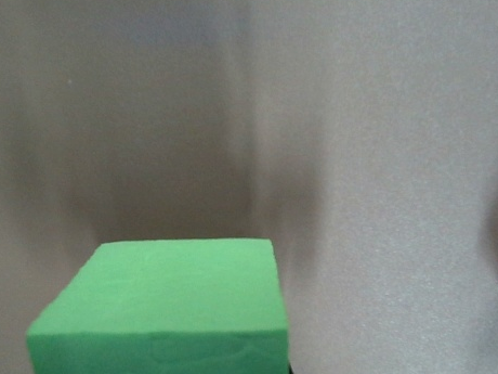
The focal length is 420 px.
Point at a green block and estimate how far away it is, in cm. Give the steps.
Position in the image: (158, 351)
Edge pixels: (34, 363), (287, 363)
Apparent size = 287 - 34 = 253 px
Real size ≈ 5.8 cm
Depth = focal length * real size / apparent size = 420 * 5.8 / 253 = 9.6 cm
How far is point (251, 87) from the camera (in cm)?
16.6
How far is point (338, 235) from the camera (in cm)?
17.6
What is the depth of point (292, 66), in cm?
16.1
